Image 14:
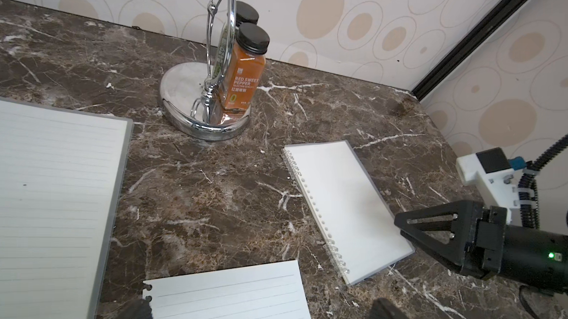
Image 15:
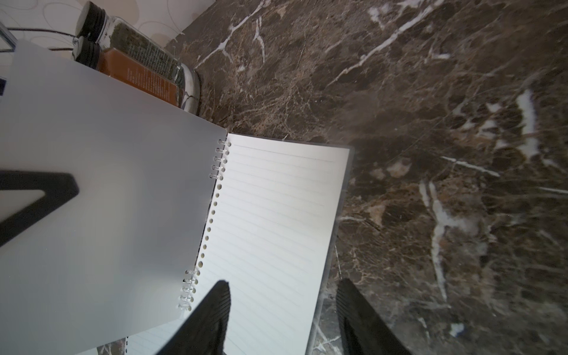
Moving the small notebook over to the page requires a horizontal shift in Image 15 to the left.
